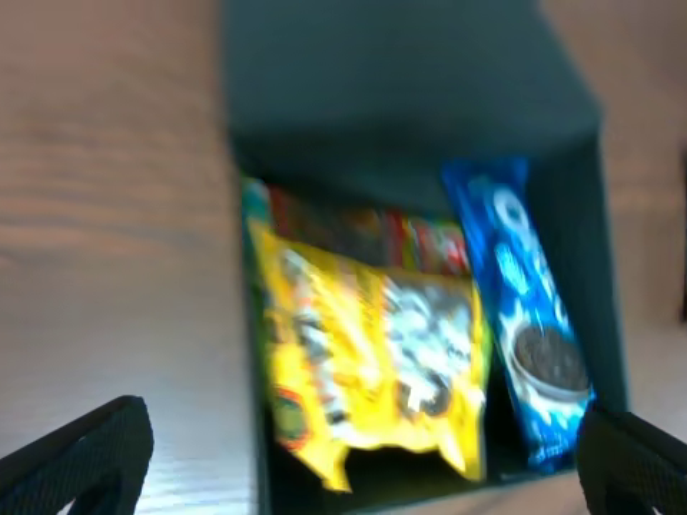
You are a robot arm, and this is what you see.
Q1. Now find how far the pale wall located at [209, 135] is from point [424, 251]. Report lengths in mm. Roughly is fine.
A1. can't see any pale wall

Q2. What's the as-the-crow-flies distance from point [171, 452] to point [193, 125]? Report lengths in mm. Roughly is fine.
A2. 194 mm

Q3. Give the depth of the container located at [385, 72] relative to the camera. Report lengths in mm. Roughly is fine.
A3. 240 mm

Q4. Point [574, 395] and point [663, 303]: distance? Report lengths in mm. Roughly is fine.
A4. 161 mm

